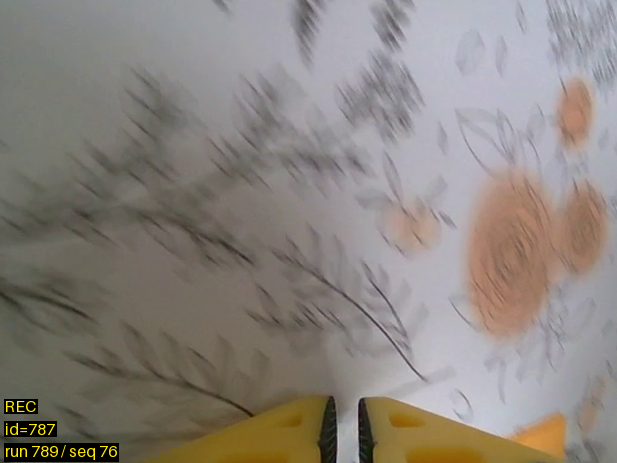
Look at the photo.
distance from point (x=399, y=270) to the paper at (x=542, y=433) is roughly 8.8 centimetres
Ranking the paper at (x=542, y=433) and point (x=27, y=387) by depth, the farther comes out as the paper at (x=542, y=433).
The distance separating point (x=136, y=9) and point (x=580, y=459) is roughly 19.1 centimetres.
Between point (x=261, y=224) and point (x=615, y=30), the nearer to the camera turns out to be point (x=261, y=224).
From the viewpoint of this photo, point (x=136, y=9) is 7.3 centimetres away.
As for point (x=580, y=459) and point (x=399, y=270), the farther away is point (x=580, y=459).
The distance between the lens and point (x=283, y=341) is 9.0 centimetres.
